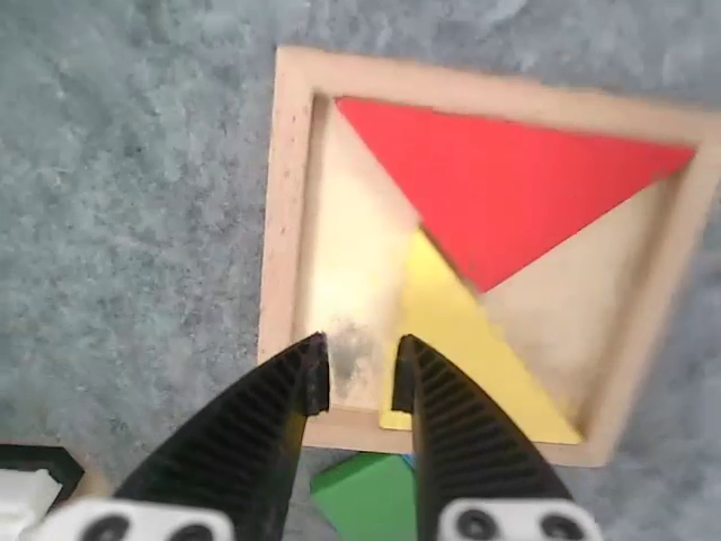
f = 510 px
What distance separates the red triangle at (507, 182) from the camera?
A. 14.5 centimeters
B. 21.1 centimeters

A

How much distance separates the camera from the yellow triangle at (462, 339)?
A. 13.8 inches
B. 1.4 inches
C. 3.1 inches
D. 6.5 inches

D

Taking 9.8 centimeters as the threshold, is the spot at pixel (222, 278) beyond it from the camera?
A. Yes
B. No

A

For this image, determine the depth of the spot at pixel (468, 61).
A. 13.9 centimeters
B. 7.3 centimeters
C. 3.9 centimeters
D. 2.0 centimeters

A

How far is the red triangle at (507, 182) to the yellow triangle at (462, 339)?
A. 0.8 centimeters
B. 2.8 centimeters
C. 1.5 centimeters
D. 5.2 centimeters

D

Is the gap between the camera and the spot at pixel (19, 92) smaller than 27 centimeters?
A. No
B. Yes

B

